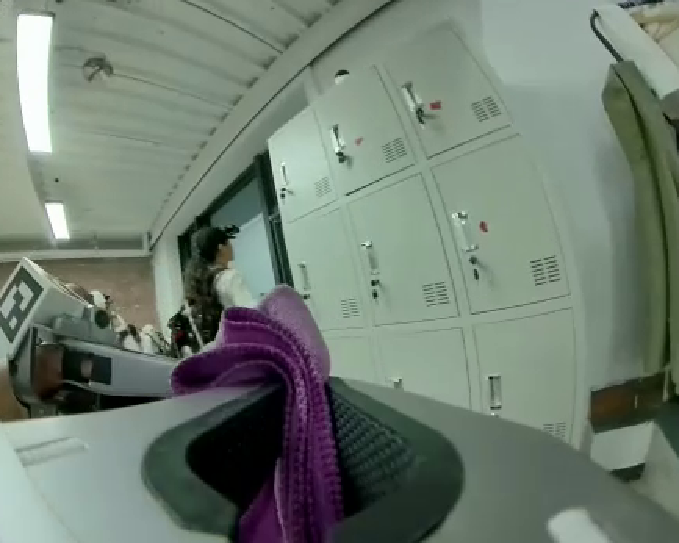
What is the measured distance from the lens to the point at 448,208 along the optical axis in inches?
25.09

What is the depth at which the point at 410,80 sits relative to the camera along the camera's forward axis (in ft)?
2.13

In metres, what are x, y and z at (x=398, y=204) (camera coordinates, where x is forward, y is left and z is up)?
(0.716, -0.184, 0.207)

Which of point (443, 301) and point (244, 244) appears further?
point (244, 244)

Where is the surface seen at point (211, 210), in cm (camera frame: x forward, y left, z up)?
(296.0, 177.4, 85.7)

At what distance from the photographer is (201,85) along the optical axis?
143.7 centimetres

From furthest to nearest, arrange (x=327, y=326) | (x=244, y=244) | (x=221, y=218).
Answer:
1. (x=221, y=218)
2. (x=244, y=244)
3. (x=327, y=326)

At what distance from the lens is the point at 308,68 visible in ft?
4.67

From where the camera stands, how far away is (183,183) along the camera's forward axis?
251.1 cm

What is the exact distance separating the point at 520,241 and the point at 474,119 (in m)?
0.36

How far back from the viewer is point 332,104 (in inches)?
31.95

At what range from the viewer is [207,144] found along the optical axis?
2119mm

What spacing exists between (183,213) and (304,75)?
250.3 centimetres

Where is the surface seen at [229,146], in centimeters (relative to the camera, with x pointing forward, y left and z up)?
(199.9, 106.4, 123.9)

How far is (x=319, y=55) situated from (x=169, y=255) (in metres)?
3.56

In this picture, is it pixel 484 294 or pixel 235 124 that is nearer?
pixel 484 294

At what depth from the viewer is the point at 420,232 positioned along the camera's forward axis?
0.69m

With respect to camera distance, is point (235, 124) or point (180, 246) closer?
point (235, 124)

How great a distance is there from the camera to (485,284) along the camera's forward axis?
596 millimetres

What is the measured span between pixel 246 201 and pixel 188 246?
64.16 inches

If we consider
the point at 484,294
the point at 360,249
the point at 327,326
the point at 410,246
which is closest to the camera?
the point at 484,294

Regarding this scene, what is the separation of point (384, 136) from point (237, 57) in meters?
1.63

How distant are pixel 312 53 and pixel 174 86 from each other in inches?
45.55
